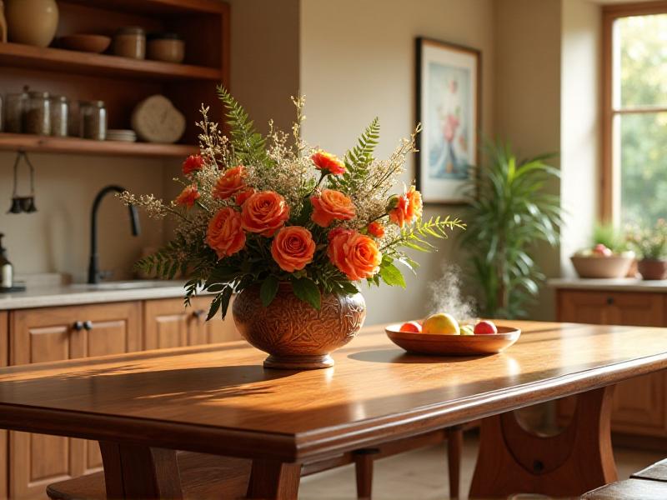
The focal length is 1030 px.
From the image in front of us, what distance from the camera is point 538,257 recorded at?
596cm

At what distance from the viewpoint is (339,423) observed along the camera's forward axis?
5.61 ft

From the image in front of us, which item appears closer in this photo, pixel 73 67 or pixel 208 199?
pixel 208 199

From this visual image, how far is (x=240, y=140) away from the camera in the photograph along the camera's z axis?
250 cm

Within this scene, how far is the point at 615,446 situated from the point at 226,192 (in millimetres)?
3868

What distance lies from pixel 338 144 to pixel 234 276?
262 centimetres

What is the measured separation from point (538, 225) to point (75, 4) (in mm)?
2706

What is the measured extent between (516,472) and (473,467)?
5.18 feet

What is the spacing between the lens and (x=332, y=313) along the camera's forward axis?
238 centimetres

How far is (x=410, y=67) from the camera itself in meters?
5.42

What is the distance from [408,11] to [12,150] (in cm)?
218

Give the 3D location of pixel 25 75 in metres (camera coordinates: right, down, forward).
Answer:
(-1.35, -0.76, 4.49)

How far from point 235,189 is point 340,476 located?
114 inches

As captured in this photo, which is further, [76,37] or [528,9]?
[528,9]

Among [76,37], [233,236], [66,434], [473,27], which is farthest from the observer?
[473,27]

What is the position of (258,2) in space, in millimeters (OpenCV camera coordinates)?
(-356, -1167, 4844)

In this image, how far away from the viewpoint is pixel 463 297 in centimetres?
586

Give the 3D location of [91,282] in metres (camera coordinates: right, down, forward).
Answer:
(-1.08, 0.15, 4.59)

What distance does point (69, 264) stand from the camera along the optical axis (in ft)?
15.6

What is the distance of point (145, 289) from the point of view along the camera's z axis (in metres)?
4.22

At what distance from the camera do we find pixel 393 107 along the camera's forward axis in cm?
529

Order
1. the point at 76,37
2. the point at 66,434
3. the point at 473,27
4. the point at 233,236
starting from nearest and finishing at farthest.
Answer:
the point at 66,434
the point at 233,236
the point at 76,37
the point at 473,27

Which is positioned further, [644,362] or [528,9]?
[528,9]
